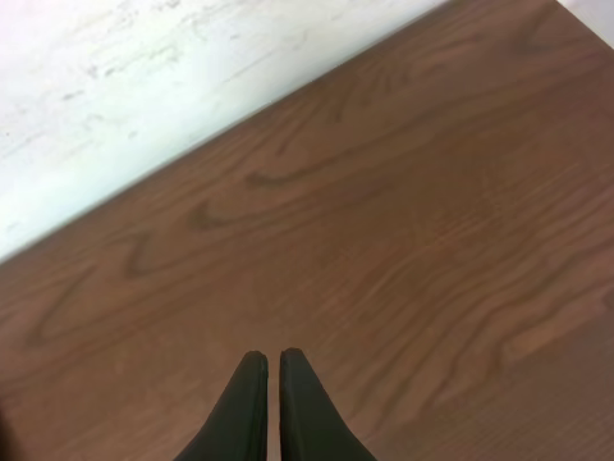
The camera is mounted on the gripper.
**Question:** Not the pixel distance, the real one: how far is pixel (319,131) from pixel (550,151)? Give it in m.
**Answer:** Best guess: 0.230 metres.

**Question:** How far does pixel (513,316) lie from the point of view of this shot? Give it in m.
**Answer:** I'd say 0.386 metres.

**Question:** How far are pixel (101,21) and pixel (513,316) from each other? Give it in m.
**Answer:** They're about 0.432 metres apart.

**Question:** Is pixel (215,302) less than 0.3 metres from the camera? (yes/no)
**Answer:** No.

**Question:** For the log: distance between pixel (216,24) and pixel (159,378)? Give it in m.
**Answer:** Somewhere around 0.348 metres.

